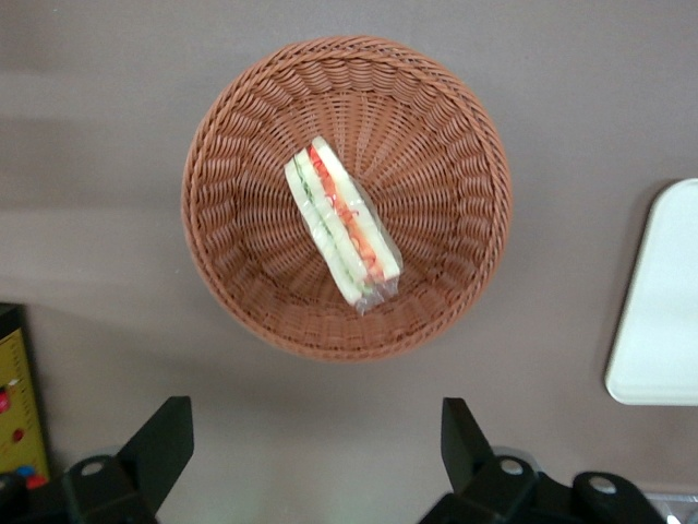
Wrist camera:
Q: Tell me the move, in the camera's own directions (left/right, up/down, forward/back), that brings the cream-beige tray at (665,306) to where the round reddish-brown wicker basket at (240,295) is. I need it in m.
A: 0.46 m left, 0.02 m up, 0.05 m back
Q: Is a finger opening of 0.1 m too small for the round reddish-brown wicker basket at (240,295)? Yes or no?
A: yes
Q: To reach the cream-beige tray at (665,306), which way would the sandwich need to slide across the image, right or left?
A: right
